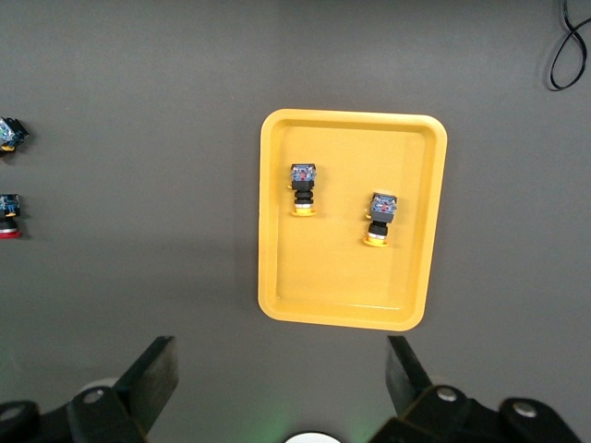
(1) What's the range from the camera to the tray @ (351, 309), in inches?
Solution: 23.3 in from the camera.
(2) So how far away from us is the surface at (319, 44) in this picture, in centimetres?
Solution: 51.0 cm from the camera.
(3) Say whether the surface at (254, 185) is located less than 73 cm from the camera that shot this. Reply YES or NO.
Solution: YES.
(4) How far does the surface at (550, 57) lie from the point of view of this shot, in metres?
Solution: It's about 0.482 m away.
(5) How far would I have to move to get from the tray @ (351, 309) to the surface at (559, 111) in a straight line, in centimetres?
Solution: approx 42.0 cm
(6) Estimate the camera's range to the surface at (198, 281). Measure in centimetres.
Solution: About 61.9 cm from the camera.
